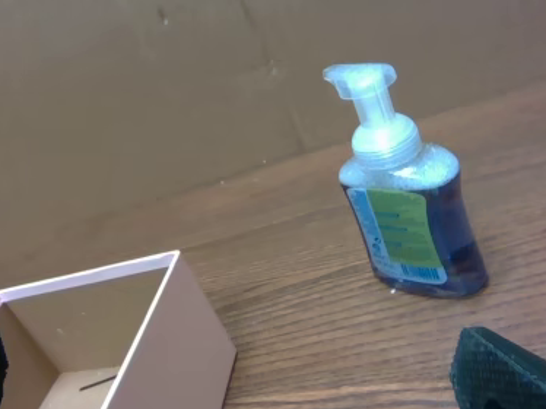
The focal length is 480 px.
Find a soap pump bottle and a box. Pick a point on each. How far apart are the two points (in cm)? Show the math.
Soap pump bottle: at (399, 176), depth ≈ 29.8 cm
Box: at (117, 320), depth ≈ 37.9 cm
Gap in the image plane ≈ 22.7 cm
Depth gap = 37.9 − 29.8 = 8.1 cm
Distance = √(gap in the image plane² + depth gap²) = √(22.7² + 8.1²) = 24.1 cm
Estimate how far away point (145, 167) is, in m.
0.700
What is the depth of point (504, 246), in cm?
34.6
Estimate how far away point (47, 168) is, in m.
0.739
